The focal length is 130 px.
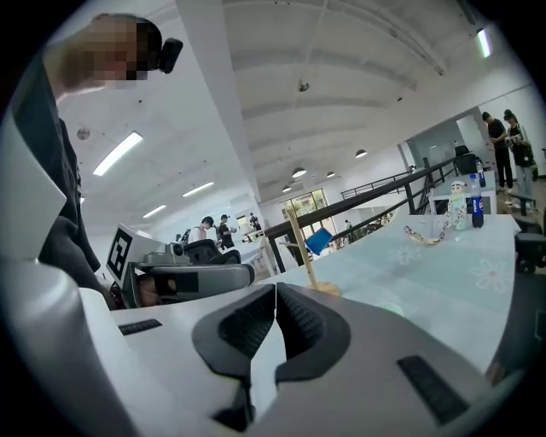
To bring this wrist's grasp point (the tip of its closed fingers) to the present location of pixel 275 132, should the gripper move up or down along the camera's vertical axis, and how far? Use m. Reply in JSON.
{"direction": "up", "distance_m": 2.906}

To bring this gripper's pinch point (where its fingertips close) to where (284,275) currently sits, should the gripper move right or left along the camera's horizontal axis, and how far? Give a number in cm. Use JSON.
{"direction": "right", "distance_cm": 5.1}

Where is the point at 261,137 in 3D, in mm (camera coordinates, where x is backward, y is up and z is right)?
(-3817, 2675, -509)

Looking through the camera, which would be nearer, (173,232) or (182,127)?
(182,127)

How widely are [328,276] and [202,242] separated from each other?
693 millimetres

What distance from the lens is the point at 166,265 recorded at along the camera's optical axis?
0.434 ft

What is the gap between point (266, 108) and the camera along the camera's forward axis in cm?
271.9

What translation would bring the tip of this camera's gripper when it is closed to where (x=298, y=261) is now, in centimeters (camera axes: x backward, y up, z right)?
(-81.0, -26.3, 16.4)

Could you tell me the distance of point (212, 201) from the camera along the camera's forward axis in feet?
16.376

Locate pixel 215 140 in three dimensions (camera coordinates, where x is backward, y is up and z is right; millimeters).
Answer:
(-3169, 2267, -1776)

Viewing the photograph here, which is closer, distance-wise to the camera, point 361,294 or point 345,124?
point 361,294

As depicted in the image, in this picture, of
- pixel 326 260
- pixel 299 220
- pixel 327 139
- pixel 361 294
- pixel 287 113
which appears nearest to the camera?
pixel 361 294

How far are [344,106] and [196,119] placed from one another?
4358 millimetres

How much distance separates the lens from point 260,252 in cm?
166.3

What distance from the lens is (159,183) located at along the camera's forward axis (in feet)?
12.205

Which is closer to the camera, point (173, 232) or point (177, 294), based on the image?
point (177, 294)

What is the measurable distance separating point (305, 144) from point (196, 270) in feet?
19.525

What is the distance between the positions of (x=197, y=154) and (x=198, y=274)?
456.4cm

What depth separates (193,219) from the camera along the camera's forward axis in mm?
4798

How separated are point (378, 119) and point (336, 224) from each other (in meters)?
5.325

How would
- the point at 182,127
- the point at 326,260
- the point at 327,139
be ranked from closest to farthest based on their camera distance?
the point at 326,260
the point at 182,127
the point at 327,139

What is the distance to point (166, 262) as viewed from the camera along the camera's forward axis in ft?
0.443

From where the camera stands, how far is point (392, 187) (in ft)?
3.239

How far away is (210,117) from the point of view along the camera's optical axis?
2.341 meters

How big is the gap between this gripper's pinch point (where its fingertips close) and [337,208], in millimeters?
950

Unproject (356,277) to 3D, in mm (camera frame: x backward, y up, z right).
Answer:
(-446, -239, 321)

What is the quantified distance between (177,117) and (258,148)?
111.25 inches
